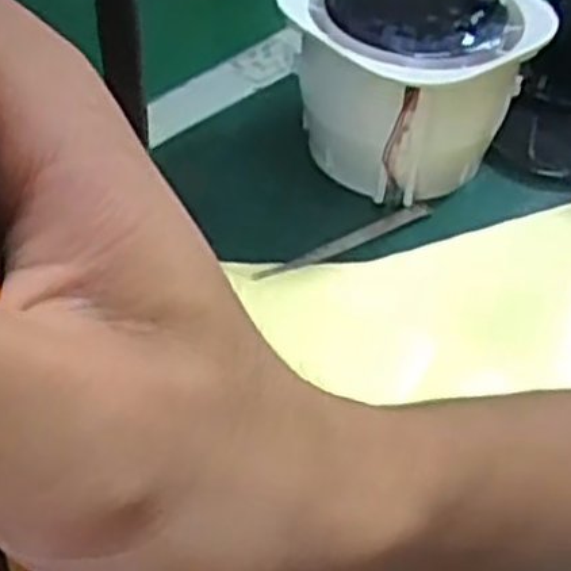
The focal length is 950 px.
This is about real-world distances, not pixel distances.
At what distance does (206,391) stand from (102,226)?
0.03 m

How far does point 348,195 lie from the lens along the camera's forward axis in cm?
58.8

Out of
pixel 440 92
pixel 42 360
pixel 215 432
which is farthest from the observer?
pixel 440 92

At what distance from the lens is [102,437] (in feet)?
0.35

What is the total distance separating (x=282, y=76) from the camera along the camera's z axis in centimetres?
67.2

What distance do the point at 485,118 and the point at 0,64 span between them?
1.519ft

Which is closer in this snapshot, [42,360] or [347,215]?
[42,360]

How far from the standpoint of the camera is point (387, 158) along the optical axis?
1.793ft

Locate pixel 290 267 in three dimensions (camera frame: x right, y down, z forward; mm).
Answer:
(3, -10, 532)

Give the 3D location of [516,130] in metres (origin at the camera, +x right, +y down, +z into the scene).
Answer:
(0.153, -0.102, 0.632)

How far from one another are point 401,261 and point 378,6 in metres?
0.14

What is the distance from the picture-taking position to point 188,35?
97.0 centimetres

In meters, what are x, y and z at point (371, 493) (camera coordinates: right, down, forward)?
(0.015, 0.037, 0.167)

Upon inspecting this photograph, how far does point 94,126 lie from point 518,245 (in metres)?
0.47

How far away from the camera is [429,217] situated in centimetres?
57.1

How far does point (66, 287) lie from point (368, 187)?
0.46 m

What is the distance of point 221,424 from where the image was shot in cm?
12.7

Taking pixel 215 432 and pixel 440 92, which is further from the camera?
pixel 440 92

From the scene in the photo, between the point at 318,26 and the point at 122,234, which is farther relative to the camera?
the point at 318,26

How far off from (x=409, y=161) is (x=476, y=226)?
0.06m

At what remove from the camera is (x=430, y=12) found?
54.0 centimetres

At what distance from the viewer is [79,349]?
10.9 cm

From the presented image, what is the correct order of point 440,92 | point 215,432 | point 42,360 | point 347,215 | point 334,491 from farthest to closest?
point 347,215 > point 440,92 > point 334,491 > point 215,432 > point 42,360
